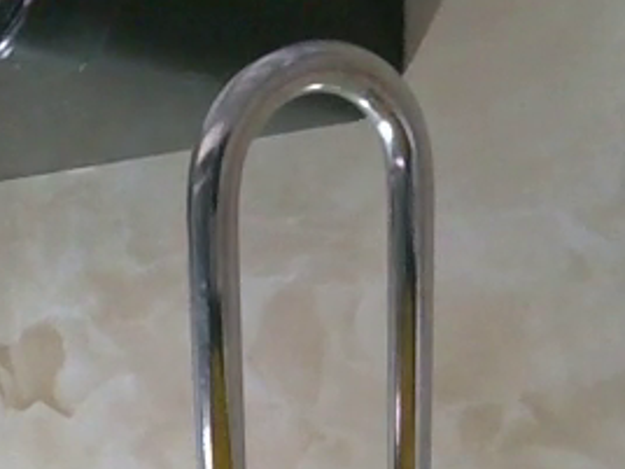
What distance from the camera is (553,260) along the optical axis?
6.48 inches

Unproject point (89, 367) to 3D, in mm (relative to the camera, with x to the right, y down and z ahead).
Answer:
(-63, 37, 251)

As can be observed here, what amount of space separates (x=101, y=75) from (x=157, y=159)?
8.6cm

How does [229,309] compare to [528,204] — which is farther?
[528,204]

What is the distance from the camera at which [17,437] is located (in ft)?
0.899

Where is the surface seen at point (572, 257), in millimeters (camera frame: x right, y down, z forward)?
(44, 4, 163)

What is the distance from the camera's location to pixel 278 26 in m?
0.163

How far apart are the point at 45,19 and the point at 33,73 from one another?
0.017 metres

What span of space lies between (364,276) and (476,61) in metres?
0.046

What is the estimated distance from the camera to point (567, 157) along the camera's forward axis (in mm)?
164

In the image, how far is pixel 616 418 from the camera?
15.5 centimetres

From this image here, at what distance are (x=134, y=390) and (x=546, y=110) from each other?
0.128m

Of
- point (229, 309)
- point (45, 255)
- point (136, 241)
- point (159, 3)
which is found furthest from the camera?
point (45, 255)

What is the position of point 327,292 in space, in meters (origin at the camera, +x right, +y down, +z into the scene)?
(0.003, 0.013, 0.197)

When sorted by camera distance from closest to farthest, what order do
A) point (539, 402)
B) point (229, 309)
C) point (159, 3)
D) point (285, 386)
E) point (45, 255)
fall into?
point (229, 309)
point (159, 3)
point (539, 402)
point (285, 386)
point (45, 255)

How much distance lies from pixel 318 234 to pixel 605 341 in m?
0.066

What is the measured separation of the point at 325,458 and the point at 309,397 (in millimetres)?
14

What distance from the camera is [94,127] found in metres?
0.196

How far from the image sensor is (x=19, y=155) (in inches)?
9.04

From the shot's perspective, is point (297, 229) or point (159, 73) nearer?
point (159, 73)

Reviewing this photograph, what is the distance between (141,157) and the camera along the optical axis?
240 millimetres

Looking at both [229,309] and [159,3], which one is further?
[159,3]

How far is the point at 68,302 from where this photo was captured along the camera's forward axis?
0.850 feet
